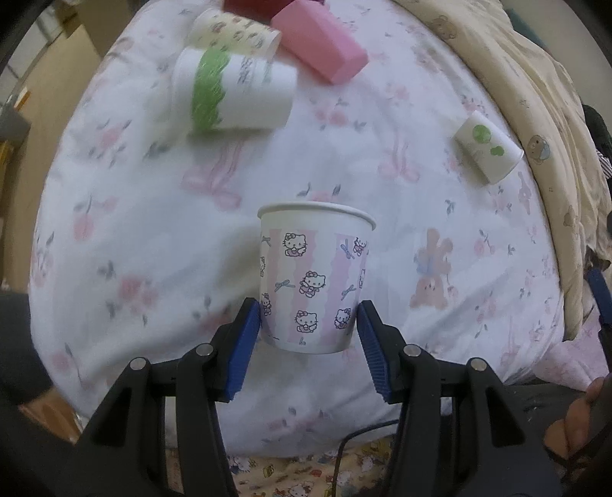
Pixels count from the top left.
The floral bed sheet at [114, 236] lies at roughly 0.13 m from the camera.
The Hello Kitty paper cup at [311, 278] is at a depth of 0.10 m.
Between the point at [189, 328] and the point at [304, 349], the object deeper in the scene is the point at [189, 328].
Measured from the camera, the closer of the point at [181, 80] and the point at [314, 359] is the point at [181, 80].
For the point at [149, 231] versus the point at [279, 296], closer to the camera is the point at [279, 296].
